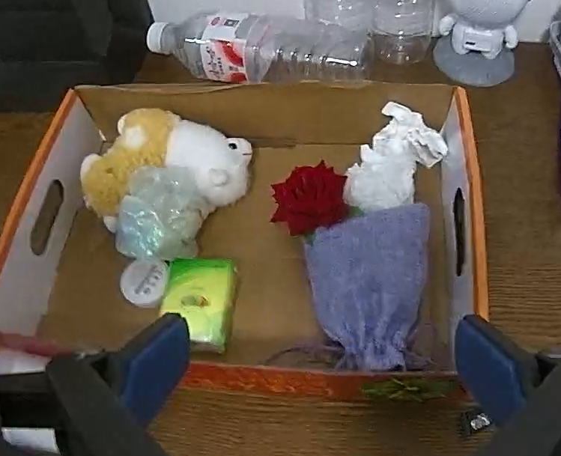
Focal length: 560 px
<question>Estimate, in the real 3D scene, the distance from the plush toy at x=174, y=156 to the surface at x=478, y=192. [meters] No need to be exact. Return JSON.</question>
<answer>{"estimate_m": 0.23}</answer>
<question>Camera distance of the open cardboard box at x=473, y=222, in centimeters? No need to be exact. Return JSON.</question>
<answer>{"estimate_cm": 34}</answer>
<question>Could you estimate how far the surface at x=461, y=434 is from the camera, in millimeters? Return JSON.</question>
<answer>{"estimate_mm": 335}</answer>
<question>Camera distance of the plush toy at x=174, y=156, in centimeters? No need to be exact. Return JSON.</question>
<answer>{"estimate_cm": 43}</answer>
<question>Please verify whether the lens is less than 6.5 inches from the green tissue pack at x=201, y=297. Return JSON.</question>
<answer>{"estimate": false}</answer>
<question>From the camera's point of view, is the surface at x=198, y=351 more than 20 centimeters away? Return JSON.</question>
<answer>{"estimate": true}</answer>
